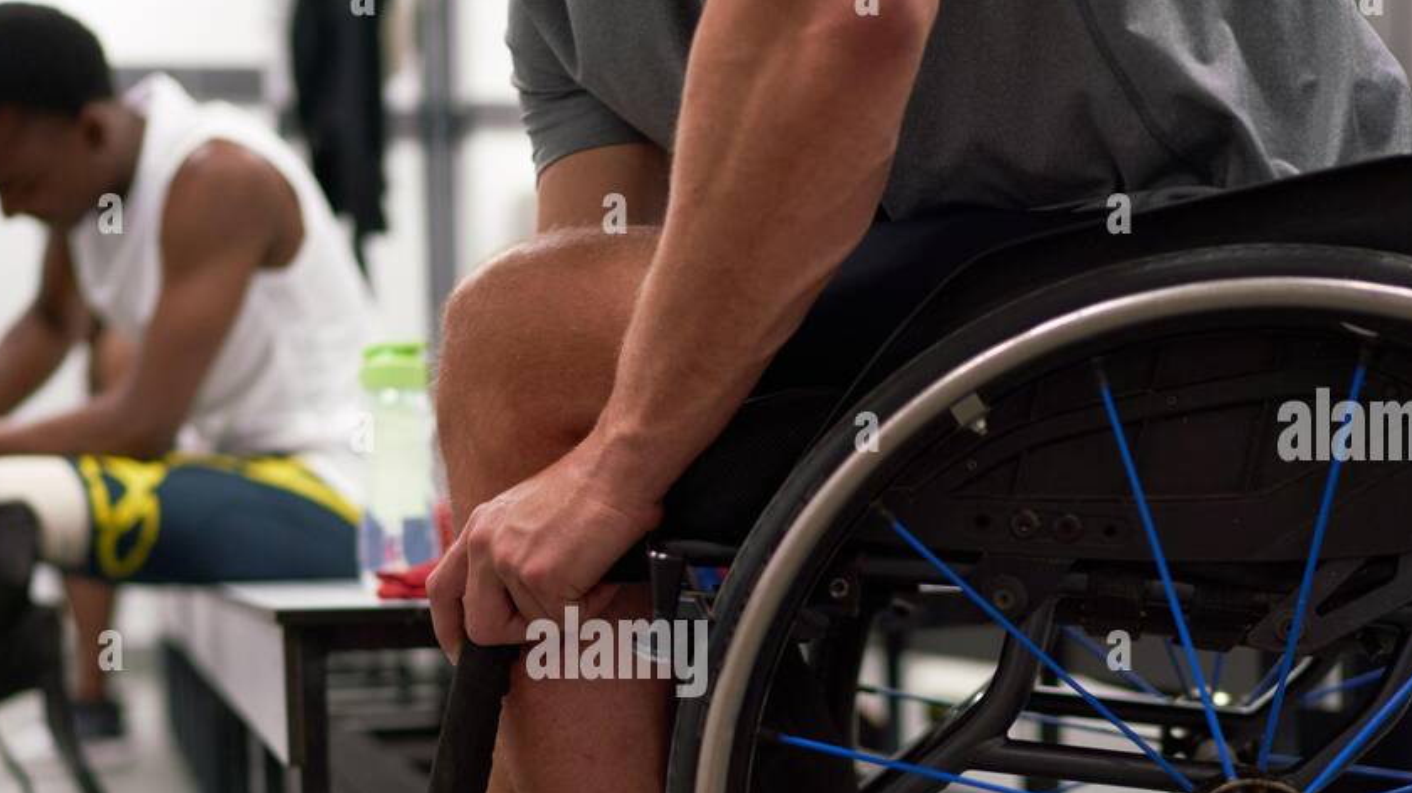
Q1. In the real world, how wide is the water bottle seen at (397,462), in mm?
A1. around 68 mm

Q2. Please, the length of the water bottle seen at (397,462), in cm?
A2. around 23.1 cm

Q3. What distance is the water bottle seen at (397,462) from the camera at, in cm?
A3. around 235.1 cm

